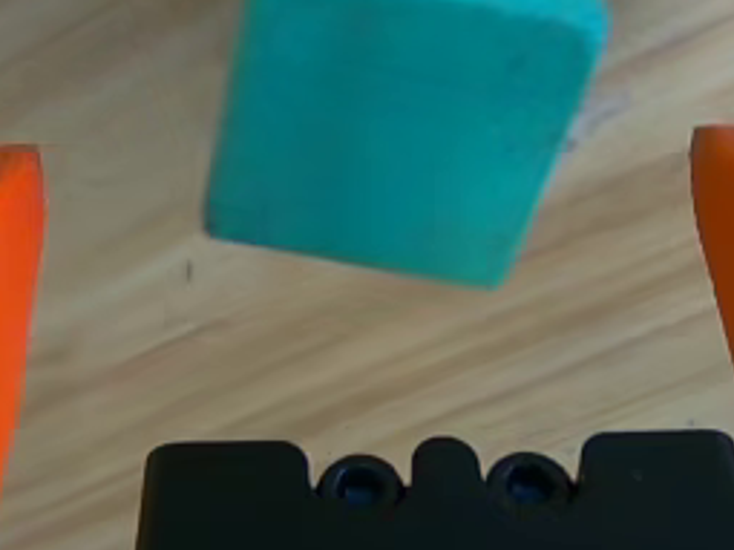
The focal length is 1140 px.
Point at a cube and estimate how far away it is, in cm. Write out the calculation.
Location: (404, 64)
Endpoints: (238, 30), (582, 98)
Size in the image = √((582 − 238)² + (98 − 30)²) = 351 px
True size ≈ 4.0 cm
Distance from the camera = focal length × true size ÷ size in the image = 1140 × 4.0 ÷ 351 = 13.0 cm
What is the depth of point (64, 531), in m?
0.24
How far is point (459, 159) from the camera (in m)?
0.13
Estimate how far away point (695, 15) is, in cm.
16.8
